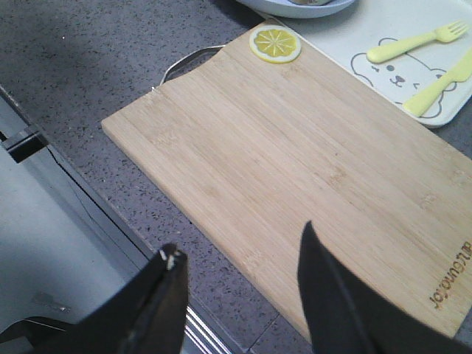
A gripper closing on the lemon needs an opening of about 6 cm.
Looking through the camera, the lemon is about 41 cm away.
